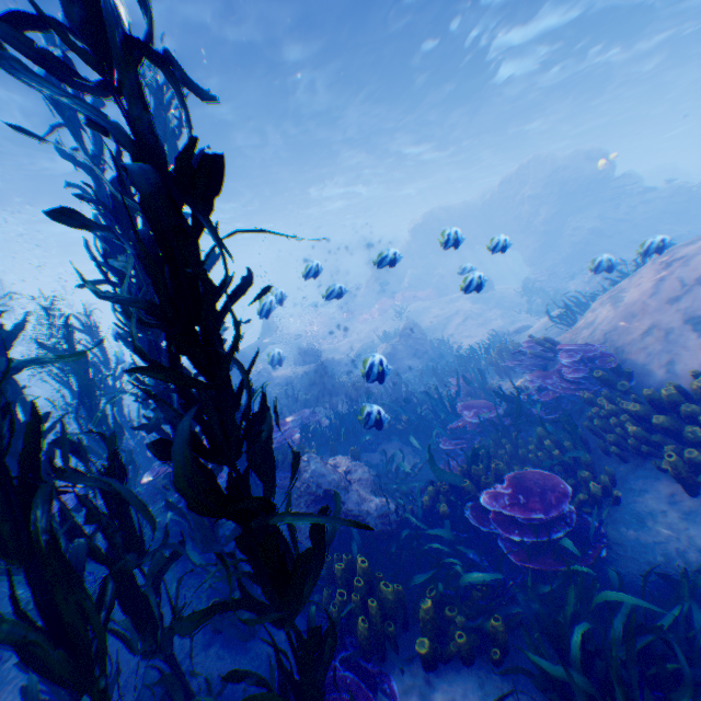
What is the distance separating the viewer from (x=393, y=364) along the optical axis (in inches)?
630

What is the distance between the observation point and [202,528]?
370 cm

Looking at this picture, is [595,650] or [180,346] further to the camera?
[595,650]

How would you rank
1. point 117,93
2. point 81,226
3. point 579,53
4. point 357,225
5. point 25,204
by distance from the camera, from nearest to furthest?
point 81,226 < point 117,93 < point 579,53 < point 25,204 < point 357,225

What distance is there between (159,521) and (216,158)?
5.82 meters

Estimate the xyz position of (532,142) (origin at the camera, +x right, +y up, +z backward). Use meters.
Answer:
(15.69, 17.86, -30.16)

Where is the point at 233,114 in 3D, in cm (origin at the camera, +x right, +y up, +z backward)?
(-527, 1067, -1584)

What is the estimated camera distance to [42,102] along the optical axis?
12.4 meters

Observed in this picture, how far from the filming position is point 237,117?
16172 mm

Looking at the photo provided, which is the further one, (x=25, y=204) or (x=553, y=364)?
(x=25, y=204)

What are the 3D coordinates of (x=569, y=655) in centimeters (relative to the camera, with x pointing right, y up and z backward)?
(198, -277, -318)

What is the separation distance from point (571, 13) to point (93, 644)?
2180 cm

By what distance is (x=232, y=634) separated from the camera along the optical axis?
13.3ft

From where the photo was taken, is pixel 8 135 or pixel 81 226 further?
pixel 8 135

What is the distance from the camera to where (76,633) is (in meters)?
1.88

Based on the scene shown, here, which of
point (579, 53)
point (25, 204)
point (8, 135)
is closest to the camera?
point (8, 135)

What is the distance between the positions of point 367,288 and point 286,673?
29882mm

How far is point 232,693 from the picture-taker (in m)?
3.70

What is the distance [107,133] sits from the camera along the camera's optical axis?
1952 millimetres

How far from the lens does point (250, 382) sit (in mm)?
2055

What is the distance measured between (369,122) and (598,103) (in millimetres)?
17366

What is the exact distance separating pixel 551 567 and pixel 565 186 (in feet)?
81.4

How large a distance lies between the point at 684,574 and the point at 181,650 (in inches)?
218
